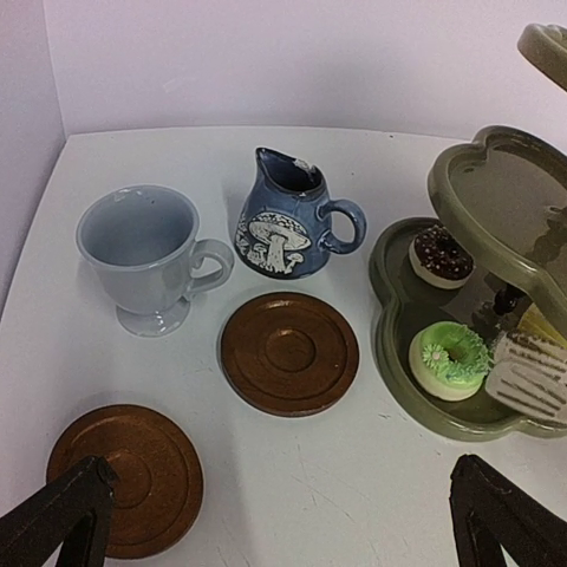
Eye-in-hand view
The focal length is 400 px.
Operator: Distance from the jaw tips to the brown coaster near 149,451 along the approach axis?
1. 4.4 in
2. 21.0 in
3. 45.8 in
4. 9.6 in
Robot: 1.
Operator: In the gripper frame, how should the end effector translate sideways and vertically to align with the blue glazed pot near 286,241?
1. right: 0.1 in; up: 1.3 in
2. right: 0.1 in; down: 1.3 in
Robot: 2.
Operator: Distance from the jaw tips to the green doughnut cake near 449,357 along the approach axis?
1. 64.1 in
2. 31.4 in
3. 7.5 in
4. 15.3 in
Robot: 3.
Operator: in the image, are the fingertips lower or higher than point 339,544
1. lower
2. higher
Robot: 2.
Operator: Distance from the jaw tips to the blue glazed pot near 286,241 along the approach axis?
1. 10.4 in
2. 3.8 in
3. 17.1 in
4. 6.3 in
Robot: 1.
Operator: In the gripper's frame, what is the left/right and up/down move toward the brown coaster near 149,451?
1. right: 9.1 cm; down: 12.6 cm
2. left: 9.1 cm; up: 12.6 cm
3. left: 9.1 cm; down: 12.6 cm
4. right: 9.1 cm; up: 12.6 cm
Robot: 3.
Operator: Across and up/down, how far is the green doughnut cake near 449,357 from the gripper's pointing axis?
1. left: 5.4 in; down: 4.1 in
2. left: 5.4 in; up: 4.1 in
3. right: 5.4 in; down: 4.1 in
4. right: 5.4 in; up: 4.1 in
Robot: 3.
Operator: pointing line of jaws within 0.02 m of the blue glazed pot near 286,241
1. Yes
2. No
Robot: 2.
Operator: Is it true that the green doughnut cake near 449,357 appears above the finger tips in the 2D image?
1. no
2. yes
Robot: 2.
